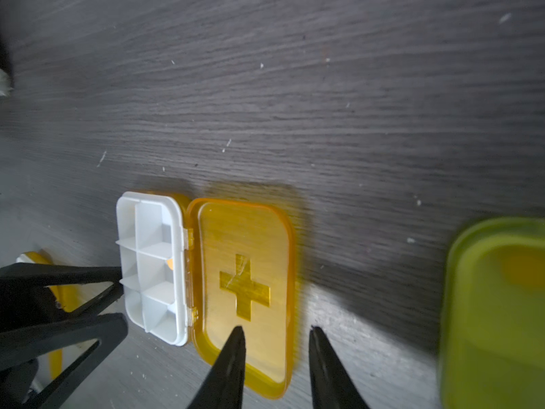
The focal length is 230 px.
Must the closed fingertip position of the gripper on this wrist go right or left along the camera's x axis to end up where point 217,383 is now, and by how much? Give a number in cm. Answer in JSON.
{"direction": "left", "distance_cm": 2.1}

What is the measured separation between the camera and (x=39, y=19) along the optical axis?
237 millimetres

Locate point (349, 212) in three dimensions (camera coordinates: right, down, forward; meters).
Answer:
(0.034, 0.003, 0.100)

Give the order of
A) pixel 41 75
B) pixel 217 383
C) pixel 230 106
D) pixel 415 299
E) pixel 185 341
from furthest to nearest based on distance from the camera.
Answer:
1. pixel 41 75
2. pixel 185 341
3. pixel 230 106
4. pixel 415 299
5. pixel 217 383

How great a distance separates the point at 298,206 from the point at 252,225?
28 millimetres

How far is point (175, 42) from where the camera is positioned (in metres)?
0.141

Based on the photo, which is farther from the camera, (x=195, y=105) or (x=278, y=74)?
(x=195, y=105)

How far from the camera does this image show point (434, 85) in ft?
0.255

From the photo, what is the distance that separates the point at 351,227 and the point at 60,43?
0.298 meters

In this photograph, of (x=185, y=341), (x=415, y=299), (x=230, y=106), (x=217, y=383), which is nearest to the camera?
(x=217, y=383)

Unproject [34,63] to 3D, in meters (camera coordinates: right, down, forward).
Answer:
(-0.251, -0.139, 0.256)

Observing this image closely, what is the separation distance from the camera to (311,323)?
0.118 metres

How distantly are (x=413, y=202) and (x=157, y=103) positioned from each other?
0.529ft

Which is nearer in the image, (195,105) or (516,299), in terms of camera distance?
(516,299)

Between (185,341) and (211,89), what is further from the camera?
(185,341)

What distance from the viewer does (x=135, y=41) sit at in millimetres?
161

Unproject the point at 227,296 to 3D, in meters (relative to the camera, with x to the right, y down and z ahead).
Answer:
(-0.028, 0.053, 0.143)

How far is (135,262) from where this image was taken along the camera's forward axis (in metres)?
0.167

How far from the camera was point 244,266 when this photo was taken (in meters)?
0.133

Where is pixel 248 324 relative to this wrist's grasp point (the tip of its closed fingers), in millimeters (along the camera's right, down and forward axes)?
(-20, 16, 42)

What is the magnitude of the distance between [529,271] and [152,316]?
19.9 cm

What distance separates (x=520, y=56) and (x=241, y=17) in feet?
0.370

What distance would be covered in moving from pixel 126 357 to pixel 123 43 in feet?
0.857

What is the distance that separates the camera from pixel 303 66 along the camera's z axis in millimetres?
101

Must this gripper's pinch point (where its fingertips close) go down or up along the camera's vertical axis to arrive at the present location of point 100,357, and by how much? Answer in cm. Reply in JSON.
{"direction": "down", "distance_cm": 3.2}

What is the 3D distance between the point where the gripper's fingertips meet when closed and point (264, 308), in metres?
0.036

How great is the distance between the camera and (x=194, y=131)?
142 mm
